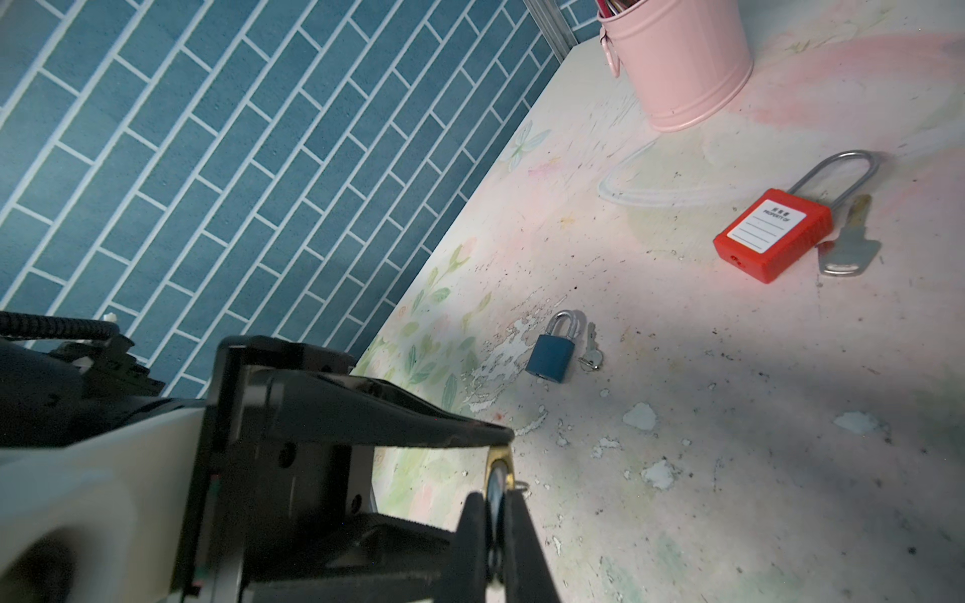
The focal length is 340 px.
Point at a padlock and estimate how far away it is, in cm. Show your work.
Position in the image: (785, 222)
Opposite edges: (786, 192), (823, 237)
Size in the image = sqrt((823 - 786)^2 + (237 - 192)^2) = 58 px
True size ≈ 3.3 cm
Depth = focal length * true size / size in the image = 340 * 3.3 / 58 = 19.3 cm
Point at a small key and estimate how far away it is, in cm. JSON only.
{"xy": [591, 359], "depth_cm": 27.7}
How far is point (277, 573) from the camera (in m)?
0.104
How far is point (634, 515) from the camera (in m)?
0.205
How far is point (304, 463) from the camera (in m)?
0.125
